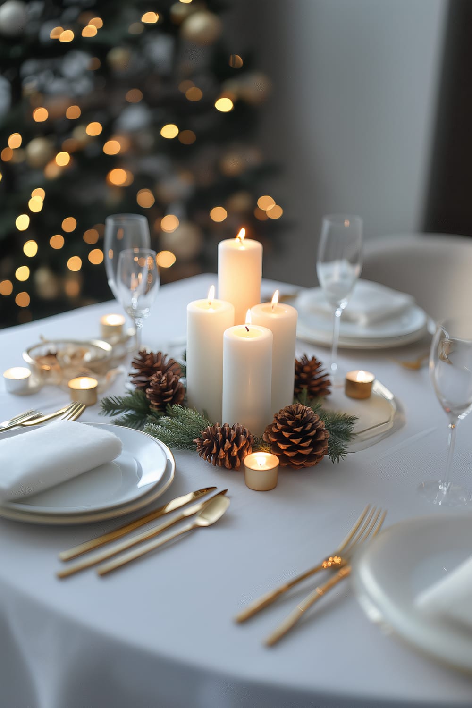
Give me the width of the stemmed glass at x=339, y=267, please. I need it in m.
0.063

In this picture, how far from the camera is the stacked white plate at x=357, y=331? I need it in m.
1.550

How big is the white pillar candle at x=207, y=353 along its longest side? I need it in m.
0.165

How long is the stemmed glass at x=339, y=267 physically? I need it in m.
0.236

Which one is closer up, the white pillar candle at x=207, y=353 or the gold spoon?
gold spoon

